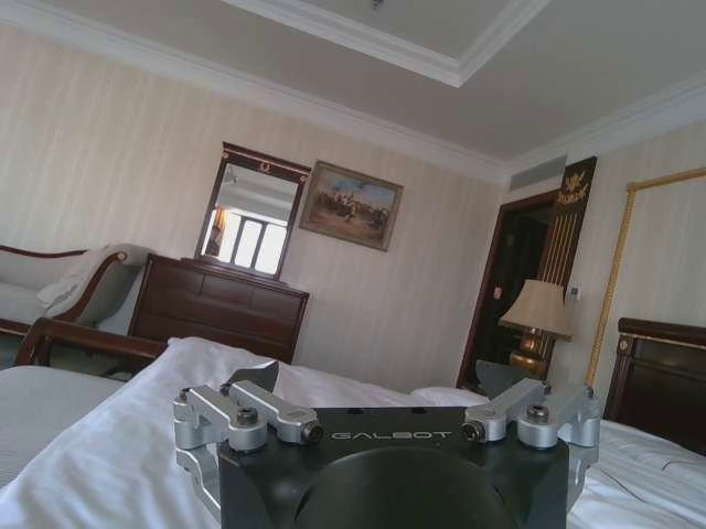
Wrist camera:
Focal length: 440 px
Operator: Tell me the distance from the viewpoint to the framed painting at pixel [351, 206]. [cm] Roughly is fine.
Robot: 383
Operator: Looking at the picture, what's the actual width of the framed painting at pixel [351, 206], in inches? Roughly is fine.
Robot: 32
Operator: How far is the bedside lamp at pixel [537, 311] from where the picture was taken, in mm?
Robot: 2638
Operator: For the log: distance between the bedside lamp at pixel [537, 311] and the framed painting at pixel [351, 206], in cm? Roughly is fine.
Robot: 184
